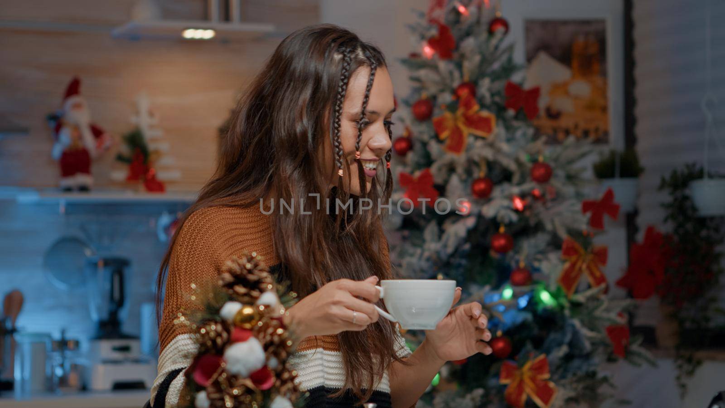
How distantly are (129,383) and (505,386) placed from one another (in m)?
1.41

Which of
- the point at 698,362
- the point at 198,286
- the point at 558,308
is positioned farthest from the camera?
the point at 698,362

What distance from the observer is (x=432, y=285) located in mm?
1043

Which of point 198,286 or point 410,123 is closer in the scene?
point 198,286

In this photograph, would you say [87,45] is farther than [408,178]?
Yes

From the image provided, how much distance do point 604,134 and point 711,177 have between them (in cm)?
63

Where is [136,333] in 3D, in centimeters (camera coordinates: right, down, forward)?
(-95, 54, 350)

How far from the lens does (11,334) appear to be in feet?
10.3

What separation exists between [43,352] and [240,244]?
217cm

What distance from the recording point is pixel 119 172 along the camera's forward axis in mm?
3479

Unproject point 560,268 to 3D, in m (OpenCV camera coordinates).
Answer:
(0.68, 0.22, 2.84)

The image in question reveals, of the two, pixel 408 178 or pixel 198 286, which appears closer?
pixel 198 286

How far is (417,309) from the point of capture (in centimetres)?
105

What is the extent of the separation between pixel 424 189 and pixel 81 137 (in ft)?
4.76

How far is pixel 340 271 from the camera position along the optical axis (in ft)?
4.49

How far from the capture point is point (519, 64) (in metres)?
2.99

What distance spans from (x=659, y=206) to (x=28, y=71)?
2812mm

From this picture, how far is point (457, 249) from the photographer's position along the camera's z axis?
117 inches

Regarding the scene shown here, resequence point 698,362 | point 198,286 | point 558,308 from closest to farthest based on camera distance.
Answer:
point 198,286 → point 558,308 → point 698,362

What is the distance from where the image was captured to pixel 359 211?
1.45 metres

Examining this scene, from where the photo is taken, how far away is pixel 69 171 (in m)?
3.32

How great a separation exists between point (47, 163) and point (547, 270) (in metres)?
2.07

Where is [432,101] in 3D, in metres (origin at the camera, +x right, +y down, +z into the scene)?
(0.25, -0.37, 3.01)
